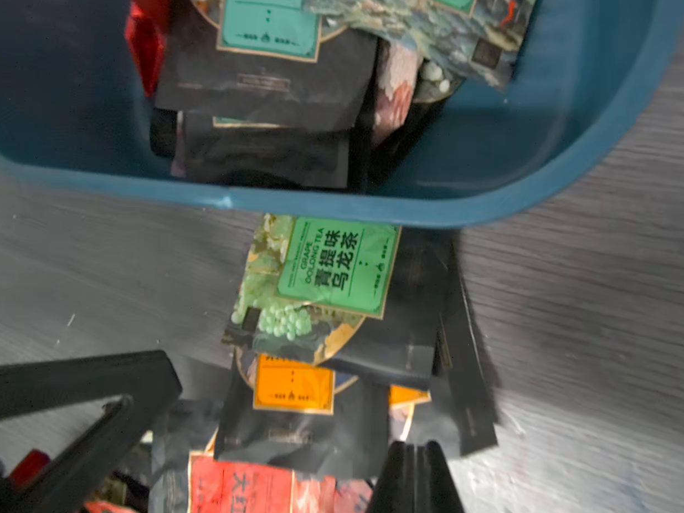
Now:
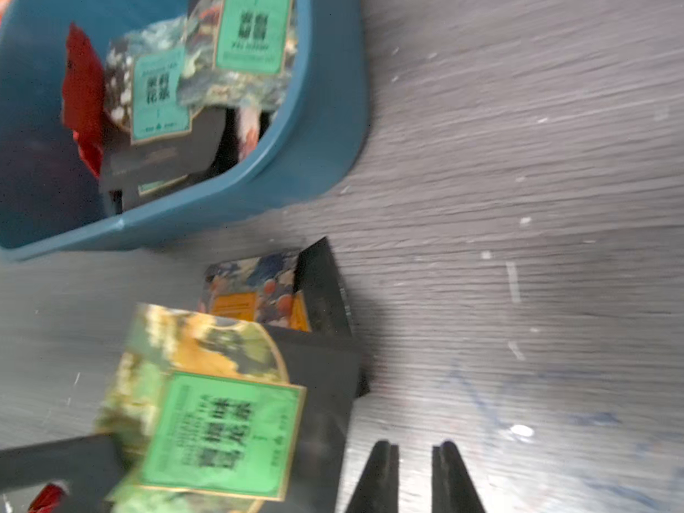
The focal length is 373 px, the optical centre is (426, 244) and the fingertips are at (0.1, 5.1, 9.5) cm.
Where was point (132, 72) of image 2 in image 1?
out of view
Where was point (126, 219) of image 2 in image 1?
[234, 199]
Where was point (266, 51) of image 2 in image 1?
out of view
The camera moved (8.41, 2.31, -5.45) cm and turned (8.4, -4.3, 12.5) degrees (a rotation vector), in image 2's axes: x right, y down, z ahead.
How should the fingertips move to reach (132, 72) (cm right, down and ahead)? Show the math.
Same point in image 1: out of view, so can't triangulate
Depth by eye ≈ 20.5 cm
Right of the camera ≈ -16.2 cm
Down from the camera ≈ -8.9 cm
Offset = (right, down, depth) - fingertips = (-16.2, -8.9, 20.5) - (0.1, 5.1, 9.5) = (-16.3, -14.0, 11.0) cm
Between the fingers? no
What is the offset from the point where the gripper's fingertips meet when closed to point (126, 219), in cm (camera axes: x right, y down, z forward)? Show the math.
Same point in image 1: (234, 199)
Lens distortion: small
Corrected for the turn = (234, 199) rotated by (-8.4, 4.3, -12.5) degrees = (269, 292)
Parallax in x = 269 - 126 = 143 px
Pixels from centre = 269 - 426 = -157 px
Depth = (focal length * move right - pixels from centre * move ahead) / parallax = (373 * 8.41 - (-157) * (-5.45)) / 143 = (3136.93 - 855.65) / 143 = 2281.28 / 143 = 16.0 cm
Right of the camera = (x - centre x) * depth / focal length = (126 - 426) * 16.0 / 373 = -12.9 cm
Down from the camera = (y - centre y) * depth / focal length = (219 - 244) * 16.0 / 373 = -1.1 cm
Offset = (right, down, depth) - fingertips = (-12.9, -1.1, 16.0) - (0.1, 5.1, 9.5) = (-13.0, -6.2, 6.5) cm
Between the fingers? no
